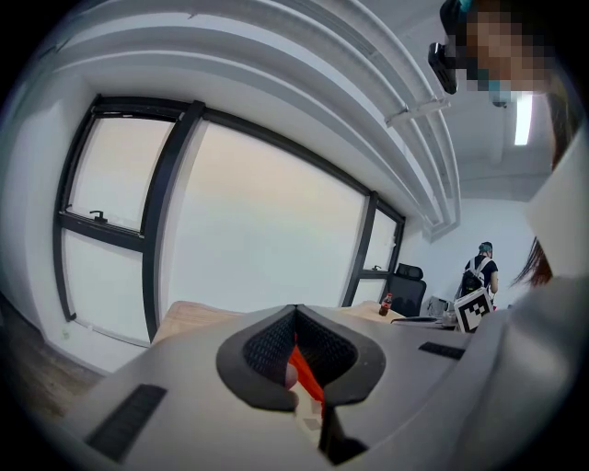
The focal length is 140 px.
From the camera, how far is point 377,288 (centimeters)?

The camera is 168.0cm from point 377,288.

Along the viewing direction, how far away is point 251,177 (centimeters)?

85.0cm, roughly.

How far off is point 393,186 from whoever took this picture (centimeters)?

Close to 106.0cm.

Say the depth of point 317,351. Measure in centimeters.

7.7cm.

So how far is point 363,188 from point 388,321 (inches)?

Just about 46.1in.

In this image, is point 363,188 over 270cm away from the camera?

nope

